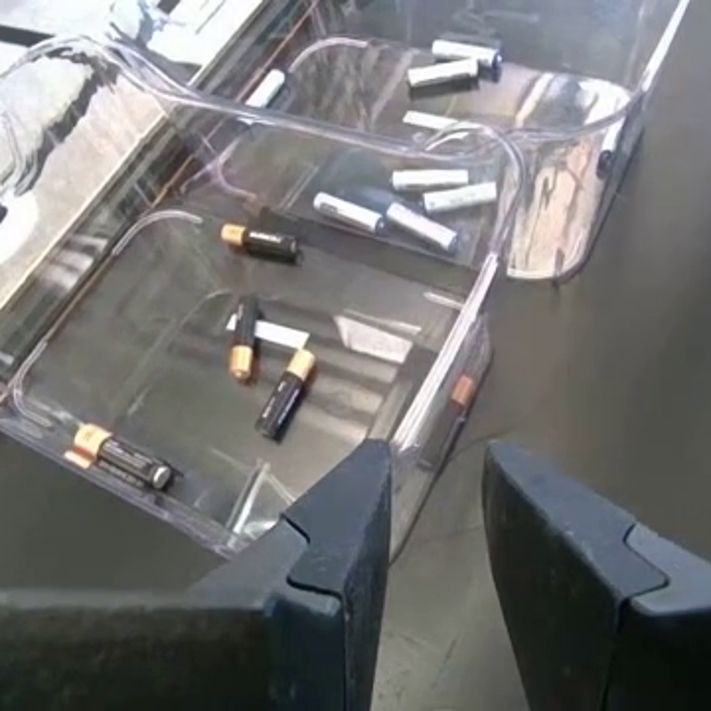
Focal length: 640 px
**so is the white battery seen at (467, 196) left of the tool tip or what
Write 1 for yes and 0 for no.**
0

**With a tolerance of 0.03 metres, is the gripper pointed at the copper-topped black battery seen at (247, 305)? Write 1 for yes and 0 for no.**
0

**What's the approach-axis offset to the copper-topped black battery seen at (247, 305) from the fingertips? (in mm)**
226 millimetres in the pointing direction.

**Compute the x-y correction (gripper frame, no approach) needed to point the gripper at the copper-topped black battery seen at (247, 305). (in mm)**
Move the gripper 79 millimetres to the left and 31 millimetres down.

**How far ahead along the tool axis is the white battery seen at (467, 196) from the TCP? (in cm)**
Roughly 25.3 centimetres.

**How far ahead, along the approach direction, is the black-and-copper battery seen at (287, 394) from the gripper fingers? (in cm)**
18.1 centimetres or so.

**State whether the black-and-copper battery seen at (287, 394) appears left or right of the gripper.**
That's left.

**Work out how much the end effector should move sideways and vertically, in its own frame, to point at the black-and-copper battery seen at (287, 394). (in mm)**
To center the black-and-copper battery seen at (287, 394) on the tool axis, the gripper moves 54 millimetres to the left and 62 millimetres down.

